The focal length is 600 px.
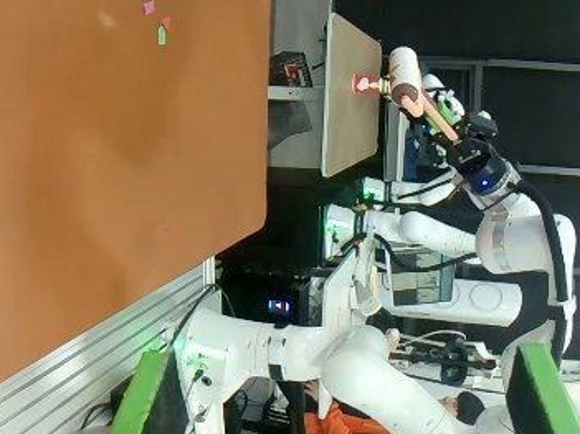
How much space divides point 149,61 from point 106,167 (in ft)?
0.550

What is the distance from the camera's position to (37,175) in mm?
573

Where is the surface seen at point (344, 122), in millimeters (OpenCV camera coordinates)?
(196, -341, 2149)

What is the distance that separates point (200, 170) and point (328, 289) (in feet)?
4.278

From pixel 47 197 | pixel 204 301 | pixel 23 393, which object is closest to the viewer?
pixel 47 197

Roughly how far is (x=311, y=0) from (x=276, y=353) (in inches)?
57.45

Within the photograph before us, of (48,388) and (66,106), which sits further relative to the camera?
(48,388)

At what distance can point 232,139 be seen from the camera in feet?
3.561

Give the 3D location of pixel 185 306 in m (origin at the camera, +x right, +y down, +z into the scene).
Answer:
(-0.203, 0.173, 1.145)

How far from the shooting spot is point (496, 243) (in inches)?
40.64

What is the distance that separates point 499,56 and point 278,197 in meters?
2.503

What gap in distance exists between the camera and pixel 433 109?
35.36 inches

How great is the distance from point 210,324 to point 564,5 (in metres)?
3.555

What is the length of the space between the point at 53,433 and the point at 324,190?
1397 millimetres

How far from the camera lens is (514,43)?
3.744m

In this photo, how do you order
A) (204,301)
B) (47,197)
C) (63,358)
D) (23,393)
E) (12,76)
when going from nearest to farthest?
(12,76), (47,197), (23,393), (63,358), (204,301)

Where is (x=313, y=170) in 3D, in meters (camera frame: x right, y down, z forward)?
(0.080, -0.162, 2.093)

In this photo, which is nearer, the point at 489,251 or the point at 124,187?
the point at 124,187

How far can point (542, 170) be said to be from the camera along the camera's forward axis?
3.897m

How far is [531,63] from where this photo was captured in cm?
372.3

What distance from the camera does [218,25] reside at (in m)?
0.977

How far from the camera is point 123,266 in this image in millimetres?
748

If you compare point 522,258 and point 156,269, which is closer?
point 156,269
